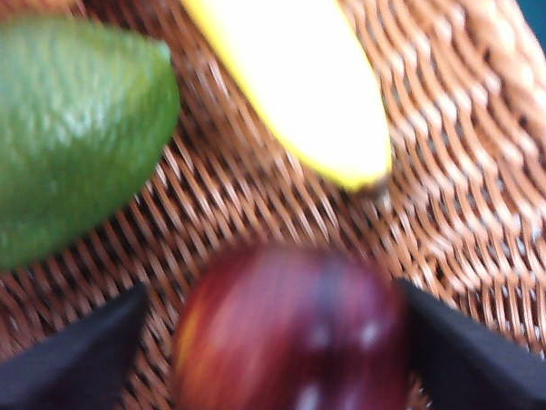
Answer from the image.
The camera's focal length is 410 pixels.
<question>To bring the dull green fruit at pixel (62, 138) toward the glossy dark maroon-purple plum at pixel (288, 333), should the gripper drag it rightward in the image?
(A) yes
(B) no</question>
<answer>(A) yes</answer>
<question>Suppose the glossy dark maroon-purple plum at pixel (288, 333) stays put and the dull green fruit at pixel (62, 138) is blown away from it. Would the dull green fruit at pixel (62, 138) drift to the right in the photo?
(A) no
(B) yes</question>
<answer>(A) no</answer>
